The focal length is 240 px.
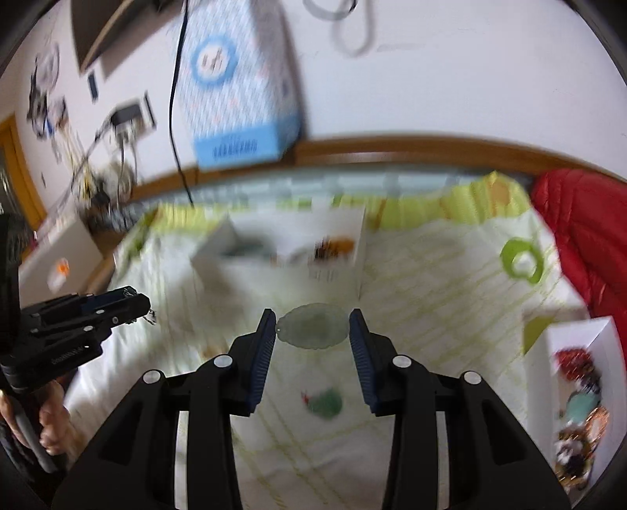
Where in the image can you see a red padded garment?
(588, 235)

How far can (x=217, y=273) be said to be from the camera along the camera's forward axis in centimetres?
24.7

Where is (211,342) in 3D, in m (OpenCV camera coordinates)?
(-0.097, 0.083, 0.210)

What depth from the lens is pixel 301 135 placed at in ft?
1.106

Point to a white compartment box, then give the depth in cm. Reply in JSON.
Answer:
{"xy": [325, 251], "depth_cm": 25.6}

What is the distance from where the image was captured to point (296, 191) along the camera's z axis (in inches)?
15.86

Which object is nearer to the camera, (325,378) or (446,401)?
(446,401)

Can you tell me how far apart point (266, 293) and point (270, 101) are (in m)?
0.225

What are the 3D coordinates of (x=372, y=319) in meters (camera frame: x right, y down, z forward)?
(0.053, 0.054, 0.198)

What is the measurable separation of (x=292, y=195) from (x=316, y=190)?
0.146ft

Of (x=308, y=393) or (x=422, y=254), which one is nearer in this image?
(x=308, y=393)

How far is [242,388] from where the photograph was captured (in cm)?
6.8

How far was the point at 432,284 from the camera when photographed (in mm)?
209

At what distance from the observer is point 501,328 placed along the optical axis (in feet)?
0.485

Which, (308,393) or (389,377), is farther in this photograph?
(308,393)

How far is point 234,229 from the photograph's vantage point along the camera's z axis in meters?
0.324

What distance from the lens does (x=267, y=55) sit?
0.207 m

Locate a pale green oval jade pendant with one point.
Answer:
[312,327]

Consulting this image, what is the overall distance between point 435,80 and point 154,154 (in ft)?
1.889

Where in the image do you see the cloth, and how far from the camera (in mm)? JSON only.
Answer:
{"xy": [431, 294], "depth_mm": 201}

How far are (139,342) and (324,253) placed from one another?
24.7 cm
